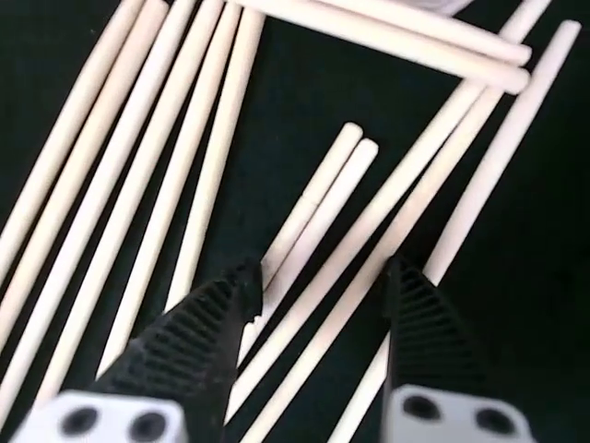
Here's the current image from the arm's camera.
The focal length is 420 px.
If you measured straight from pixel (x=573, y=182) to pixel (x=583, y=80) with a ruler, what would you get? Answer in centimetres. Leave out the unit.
2.8

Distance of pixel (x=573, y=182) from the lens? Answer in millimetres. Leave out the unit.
122

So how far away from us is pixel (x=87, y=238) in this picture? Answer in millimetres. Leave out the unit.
137

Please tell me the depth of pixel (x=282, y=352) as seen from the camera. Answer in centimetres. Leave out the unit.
14.1

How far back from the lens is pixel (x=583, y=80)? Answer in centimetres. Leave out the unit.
11.5

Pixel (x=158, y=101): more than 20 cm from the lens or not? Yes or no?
no

